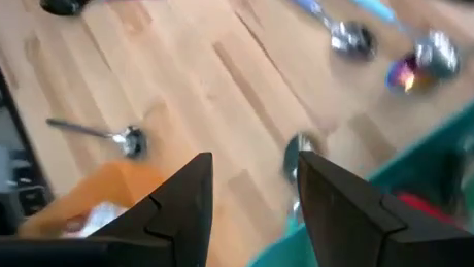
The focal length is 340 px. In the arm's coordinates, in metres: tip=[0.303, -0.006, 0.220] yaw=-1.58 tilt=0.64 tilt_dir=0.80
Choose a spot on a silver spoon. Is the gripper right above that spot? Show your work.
Silver spoon: at (130, 139)
Where the gripper would land: (358, 146)
Gap right in the picture ≈ -0.256 m
Gap up in the picture ≈ 0.003 m
Picture right, in the arm's axes = (cos(yaw), sin(yaw)) = (cos(-1.58), sin(-1.58)) = (-0.009, -1.000)
Picture up, in the arm's axes = (-sin(yaw), cos(yaw)) = (1.000, -0.009)
Move = gap right × picture right + gap up × picture up = -0.256 × (-0.009, -1.000) + 0.003 × (1.000, -0.009) = (0.005, 0.256) m
Goal = tip + move = (0.303, -0.006) + (0.005, 0.256) = (0.308, 0.250) m
Distance to move = √(0.005² + 0.256²) = 0.256 m
Lined up (within 0.02 m)? 0.256 ≥ 0.02, so no
